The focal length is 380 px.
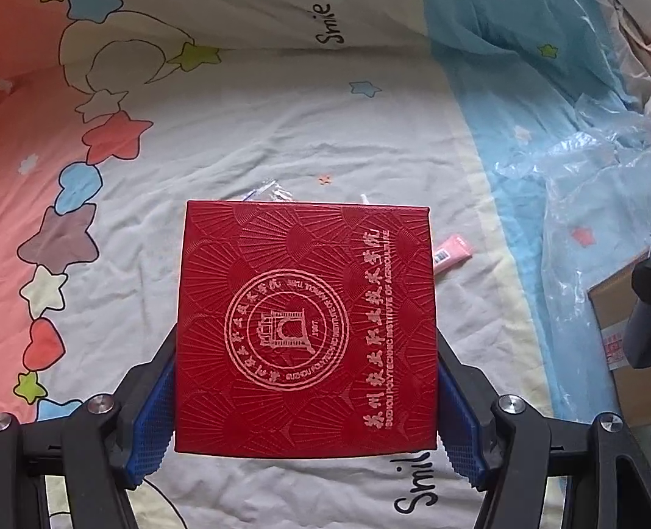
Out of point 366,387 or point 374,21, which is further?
point 374,21

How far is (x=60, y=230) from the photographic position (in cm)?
29.1

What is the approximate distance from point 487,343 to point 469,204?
135 millimetres

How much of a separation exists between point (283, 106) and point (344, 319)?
1.087ft

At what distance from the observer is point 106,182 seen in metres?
0.316

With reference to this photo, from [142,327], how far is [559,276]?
1.218ft

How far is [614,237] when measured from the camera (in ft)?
1.132

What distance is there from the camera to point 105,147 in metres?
0.331

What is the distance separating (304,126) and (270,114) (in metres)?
0.038

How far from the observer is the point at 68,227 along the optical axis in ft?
0.964

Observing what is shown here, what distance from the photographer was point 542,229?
0.338 meters

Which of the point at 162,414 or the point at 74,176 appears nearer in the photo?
the point at 162,414

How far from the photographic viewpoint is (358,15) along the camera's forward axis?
1.178 feet

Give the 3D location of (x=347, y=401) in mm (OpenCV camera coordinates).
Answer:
(6, 35, 91)

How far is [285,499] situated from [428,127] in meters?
0.377

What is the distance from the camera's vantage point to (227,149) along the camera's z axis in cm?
34.1

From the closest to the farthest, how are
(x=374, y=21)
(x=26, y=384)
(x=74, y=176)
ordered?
1. (x=26, y=384)
2. (x=74, y=176)
3. (x=374, y=21)

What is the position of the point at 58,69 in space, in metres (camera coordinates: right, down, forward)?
(-0.352, -0.251, 0.352)

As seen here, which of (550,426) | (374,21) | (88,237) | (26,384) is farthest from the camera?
(374,21)

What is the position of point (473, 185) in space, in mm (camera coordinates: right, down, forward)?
(151, -77, 354)

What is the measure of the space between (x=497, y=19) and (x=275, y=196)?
373mm

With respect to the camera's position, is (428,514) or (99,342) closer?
(428,514)

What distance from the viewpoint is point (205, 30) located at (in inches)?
14.00
